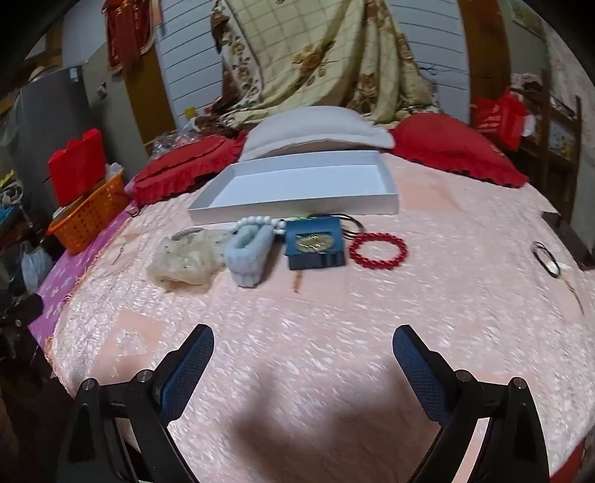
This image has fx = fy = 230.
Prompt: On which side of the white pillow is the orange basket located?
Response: The orange basket is located to the left of the white pillow.

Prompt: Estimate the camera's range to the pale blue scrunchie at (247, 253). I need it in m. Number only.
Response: 0.221

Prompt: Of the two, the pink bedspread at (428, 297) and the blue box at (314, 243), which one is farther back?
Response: blue box

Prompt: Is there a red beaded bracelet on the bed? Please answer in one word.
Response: Yes

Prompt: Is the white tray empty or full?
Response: The white tray is empty.

